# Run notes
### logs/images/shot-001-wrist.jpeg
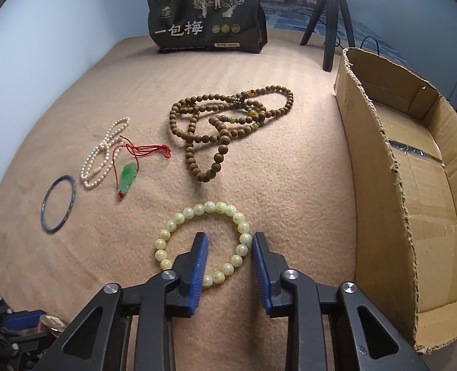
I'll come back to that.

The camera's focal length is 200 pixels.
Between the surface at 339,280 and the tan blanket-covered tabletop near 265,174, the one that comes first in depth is the surface at 339,280.
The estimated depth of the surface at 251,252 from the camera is 11.6 centimeters.
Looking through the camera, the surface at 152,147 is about 17.0 centimeters away.
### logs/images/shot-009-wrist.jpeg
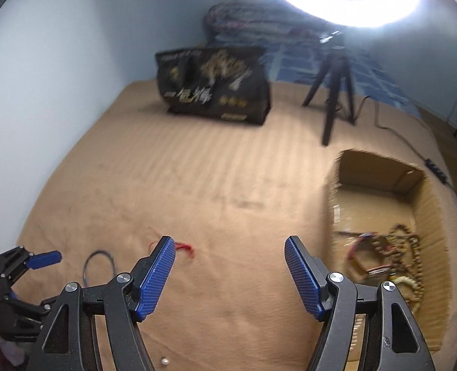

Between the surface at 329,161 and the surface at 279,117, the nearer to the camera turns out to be the surface at 329,161.
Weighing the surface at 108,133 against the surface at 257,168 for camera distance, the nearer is the surface at 257,168.
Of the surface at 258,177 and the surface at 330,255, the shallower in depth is the surface at 330,255.
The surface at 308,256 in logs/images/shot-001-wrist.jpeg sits 11.0 centimeters from the camera.
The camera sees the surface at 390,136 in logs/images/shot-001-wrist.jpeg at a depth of 14.8 centimeters.
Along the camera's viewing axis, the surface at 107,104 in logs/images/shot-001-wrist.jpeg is 23.6 centimeters out.
